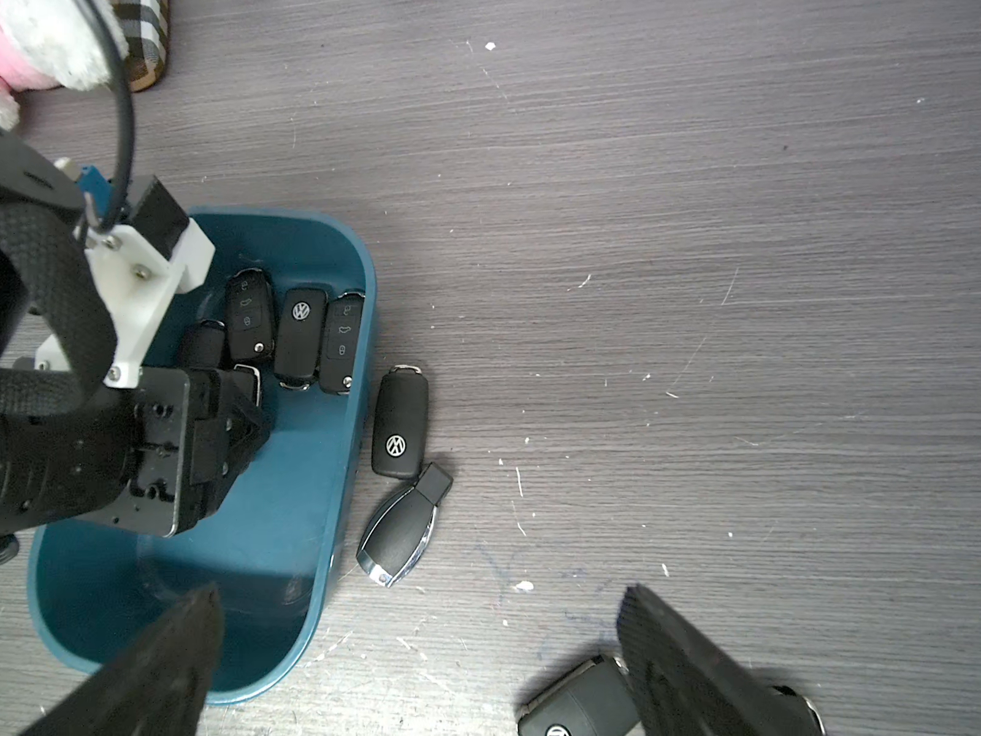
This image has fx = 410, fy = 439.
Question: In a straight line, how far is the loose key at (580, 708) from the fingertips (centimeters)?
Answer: ~18.4 cm.

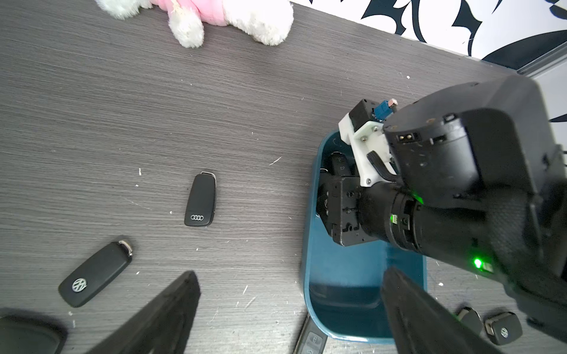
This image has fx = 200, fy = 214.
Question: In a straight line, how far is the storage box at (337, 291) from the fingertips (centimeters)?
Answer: ~23.4 cm.

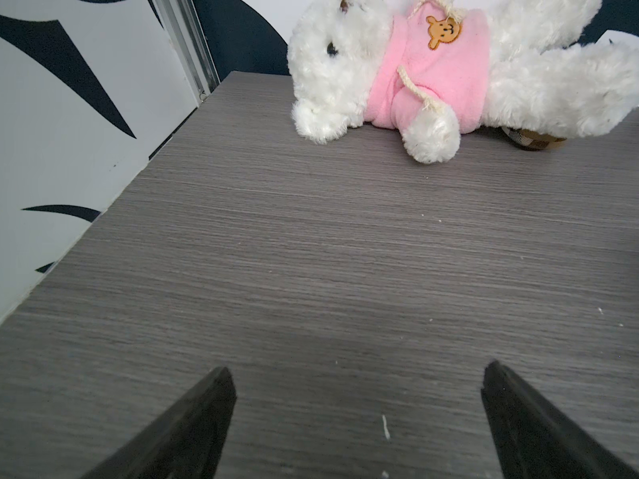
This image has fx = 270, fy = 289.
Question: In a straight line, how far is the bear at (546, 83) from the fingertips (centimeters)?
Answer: ~26.7 cm.

